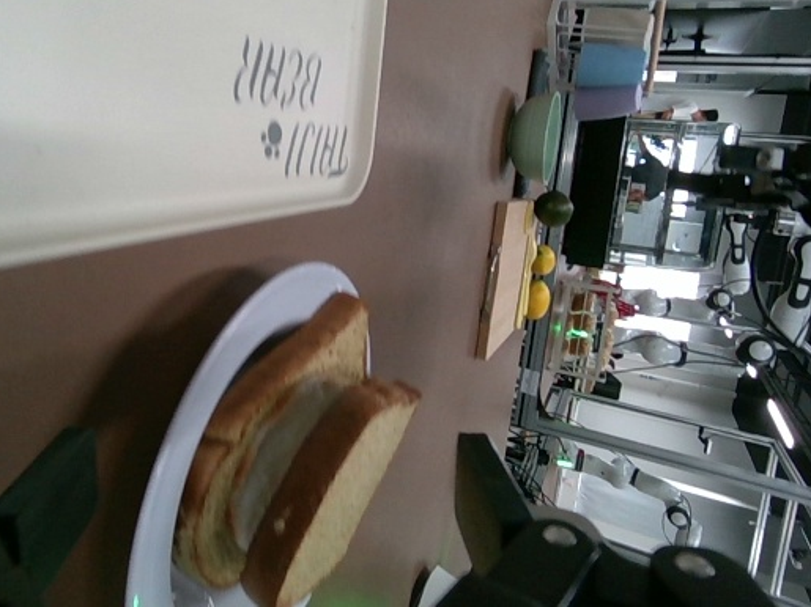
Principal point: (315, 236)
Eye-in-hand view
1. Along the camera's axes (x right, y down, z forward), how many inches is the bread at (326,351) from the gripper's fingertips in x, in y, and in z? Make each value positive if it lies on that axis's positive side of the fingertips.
[0.6, -0.2, 5.7]
